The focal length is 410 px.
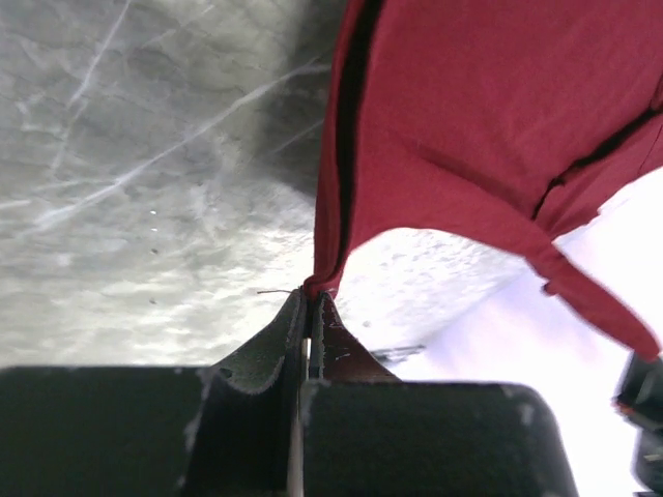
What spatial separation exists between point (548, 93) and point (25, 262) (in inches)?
10.70

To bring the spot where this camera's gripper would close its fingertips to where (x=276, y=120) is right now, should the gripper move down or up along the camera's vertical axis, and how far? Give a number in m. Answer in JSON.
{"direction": "up", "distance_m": 0.067}

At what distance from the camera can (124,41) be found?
105 mm

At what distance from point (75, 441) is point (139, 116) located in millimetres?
116

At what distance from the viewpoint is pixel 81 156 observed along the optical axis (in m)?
0.12

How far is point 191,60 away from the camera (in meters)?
0.12

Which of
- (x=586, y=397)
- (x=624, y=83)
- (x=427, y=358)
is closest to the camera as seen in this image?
(x=624, y=83)

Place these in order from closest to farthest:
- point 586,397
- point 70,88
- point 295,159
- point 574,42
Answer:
point 70,88
point 295,159
point 574,42
point 586,397

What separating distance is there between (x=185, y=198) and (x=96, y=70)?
6.1 cm

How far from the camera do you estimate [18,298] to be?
0.528ft

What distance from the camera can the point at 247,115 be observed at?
0.473 ft

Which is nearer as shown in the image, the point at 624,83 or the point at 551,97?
the point at 551,97

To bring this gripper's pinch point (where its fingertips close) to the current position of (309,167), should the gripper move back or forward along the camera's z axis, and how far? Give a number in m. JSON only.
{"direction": "forward", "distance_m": 0.037}

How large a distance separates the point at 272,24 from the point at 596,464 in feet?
2.89

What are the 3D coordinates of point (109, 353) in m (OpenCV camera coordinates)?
(-0.128, 0.059, 0.233)

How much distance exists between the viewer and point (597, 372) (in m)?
0.72

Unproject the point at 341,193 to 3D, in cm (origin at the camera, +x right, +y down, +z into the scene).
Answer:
(0.5, -2.6, 18.0)

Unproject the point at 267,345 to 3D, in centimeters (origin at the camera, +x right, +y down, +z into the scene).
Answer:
(-1.4, 2.1, 9.2)

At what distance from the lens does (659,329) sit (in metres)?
0.69

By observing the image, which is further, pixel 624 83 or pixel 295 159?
pixel 624 83

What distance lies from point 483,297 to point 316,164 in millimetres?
656

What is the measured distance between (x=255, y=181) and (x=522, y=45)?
138mm

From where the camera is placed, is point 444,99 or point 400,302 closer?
point 444,99

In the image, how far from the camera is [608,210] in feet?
2.25

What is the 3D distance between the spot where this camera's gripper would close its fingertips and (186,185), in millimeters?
66

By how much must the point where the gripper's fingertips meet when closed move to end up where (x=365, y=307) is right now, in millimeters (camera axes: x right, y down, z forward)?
(42, 39, 266)

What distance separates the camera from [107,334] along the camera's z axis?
0.707 feet
